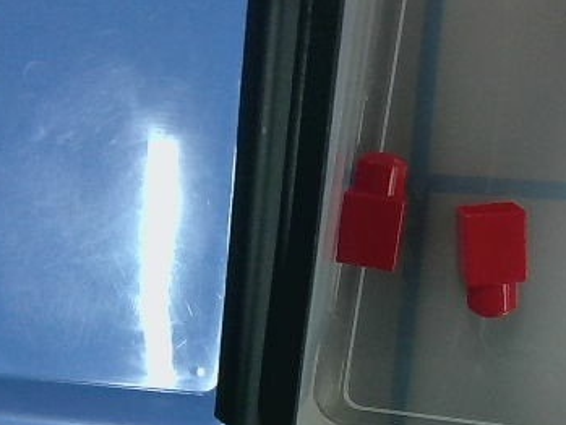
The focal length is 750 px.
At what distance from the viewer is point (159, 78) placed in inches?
15.98

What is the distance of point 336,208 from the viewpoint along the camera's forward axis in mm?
362

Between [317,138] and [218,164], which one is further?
[218,164]

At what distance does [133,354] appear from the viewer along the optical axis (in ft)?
1.411

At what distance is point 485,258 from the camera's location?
37.0 cm

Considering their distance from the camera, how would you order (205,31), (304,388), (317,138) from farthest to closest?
(205,31), (304,388), (317,138)

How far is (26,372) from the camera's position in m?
0.435

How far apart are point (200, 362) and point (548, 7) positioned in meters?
0.267

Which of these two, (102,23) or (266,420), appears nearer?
(266,420)

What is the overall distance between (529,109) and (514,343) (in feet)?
0.423

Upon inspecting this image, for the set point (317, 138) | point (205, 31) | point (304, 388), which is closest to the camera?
point (317, 138)

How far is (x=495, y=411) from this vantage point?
1.383 feet

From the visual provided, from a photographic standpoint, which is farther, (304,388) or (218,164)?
(218,164)

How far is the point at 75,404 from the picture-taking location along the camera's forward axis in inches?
16.66

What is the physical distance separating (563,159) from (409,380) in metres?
0.148

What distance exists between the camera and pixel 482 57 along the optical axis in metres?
0.394

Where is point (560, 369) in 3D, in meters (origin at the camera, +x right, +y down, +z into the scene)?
(0.158, 0.089, 0.415)

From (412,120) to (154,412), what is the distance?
21.5cm

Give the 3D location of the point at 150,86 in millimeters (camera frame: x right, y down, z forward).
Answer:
(-69, -65, 407)

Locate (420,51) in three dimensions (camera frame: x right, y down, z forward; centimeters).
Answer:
(7.1, -8.3, 39.5)

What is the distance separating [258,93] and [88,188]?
0.215 m

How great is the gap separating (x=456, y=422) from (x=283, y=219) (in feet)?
0.818

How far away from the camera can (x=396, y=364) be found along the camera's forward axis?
0.420 meters
